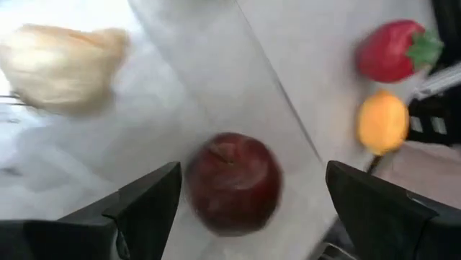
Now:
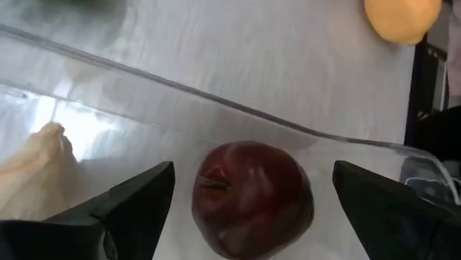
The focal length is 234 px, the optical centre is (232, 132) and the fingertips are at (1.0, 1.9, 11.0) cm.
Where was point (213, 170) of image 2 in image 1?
[226, 145]
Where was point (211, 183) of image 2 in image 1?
[218, 153]
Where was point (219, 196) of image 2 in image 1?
[219, 166]
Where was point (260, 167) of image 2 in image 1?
[264, 162]
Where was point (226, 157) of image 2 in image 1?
[240, 142]
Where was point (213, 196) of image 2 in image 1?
[215, 164]
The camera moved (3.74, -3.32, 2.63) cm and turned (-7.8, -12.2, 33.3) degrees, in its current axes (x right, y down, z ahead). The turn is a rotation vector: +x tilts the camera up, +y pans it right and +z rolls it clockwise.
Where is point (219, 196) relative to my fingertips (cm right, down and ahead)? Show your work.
Same point in image 1: (219, 166)
Lens distortion: small
Without the rotation = (219, 166) rotated by (7.8, 12.2, -33.3) degrees = (278, 123)
Disparity in y = 123 - 196 = -73 px
Pixels from centre = 123 - 132 = -9 px
Depth = (focal length · move down - pixels from centre · move ahead) / disparity = (234 · (-3.32) - (-9) · 2.63) / (-73) = (-776.88 - (-23.67)) / (-73) = -753.21 / (-73) = 10.3 cm
Right of the camera = (x - centre x) · depth / focal length = (219 - 232) · 10.3 / 234 = -0.6 cm
Down from the camera = (y - centre y) · depth / focal length = (196 - 132) · 10.3 / 234 = 2.8 cm
Offset = (right, down, depth) - fingertips = (-0.6, 2.8, 10.3) - (1.0, 1.9, 11.0) = (-1.6, 0.9, -0.7) cm
Between the fingers? yes
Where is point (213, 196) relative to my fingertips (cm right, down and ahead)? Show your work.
Same point in image 1: (215, 164)
Lens distortion: small
Without the rotation = (215, 164) rotated by (7.8, 12.2, -33.3) degrees = (274, 124)
Disparity in y = 124 - 196 = -72 px
Pixels from centre = 124 - 132 = -8 px
Depth = (focal length · move down - pixels from centre · move ahead) / disparity = (234 · (-3.32) - (-8) · 2.63) / (-72) = (-776.88 - (-21.04)) / (-72) = -755.84 / (-72) = 10.5 cm
Right of the camera = (x - centre x) · depth / focal length = (213 - 232) · 10.5 / 234 = -0.9 cm
Down from the camera = (y - centre y) · depth / focal length = (196 - 132) · 10.5 / 234 = 2.9 cm
Offset = (right, down, depth) - fingertips = (-0.9, 2.9, 10.5) - (1.0, 1.9, 11.0) = (-1.9, 1.0, -0.5) cm
Between the fingers? yes
